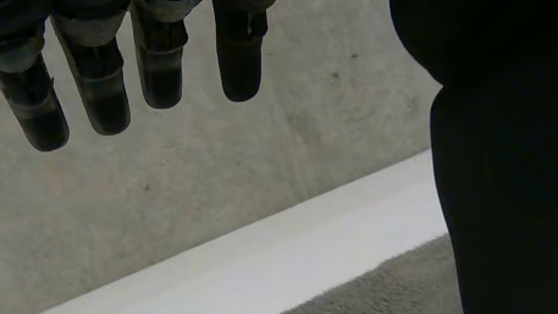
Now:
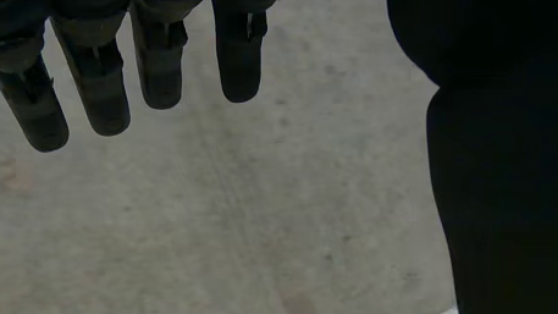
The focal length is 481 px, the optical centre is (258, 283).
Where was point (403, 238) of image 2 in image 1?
[411, 62]
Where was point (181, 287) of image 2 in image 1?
[186, 92]
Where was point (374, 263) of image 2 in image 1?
[380, 85]
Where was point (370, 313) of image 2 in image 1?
[372, 137]
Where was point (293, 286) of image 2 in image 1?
[298, 102]
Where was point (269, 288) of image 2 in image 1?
[274, 102]
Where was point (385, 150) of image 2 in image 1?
out of view
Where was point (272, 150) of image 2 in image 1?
out of view
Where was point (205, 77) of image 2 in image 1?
out of view
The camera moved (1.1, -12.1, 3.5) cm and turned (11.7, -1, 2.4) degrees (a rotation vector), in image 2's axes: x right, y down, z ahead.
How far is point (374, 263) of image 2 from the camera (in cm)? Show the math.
Same point in image 1: (380, 85)
Lens distortion: small
Corrected for the turn = (380, 85) rotated by (-11.7, 1, -2.4) degrees = (375, 187)
Disparity in y = 187 - 263 = -76 px
Pixels from centre = 187 - 283 = -96 px
Depth = (focal length · move down - pixels from centre · move ahead) / disparity = (481 · (-12.1) - (-96) · 3.5) / (-76) = (-5820.1 - (-336)) / (-76) = -5484.1 / (-76) = 72.2 cm
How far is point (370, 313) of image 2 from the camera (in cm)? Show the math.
Same point in image 1: (372, 137)
Lens distortion: small
Corrected for the turn = (372, 137) rotated by (-11.7, 1, -2.4) degrees = (372, 234)
Disparity in y = 234 - 313 = -79 px
Pixels from centre = 234 - 283 = -49 px
Depth = (focal length · move down - pixels from centre · move ahead) / disparity = (481 · (-12.1) - (-49) · 3.5) / (-79) = (-5820.1 - (-171.5)) / (-79) = -5648.6 / (-79) = 71.5 cm
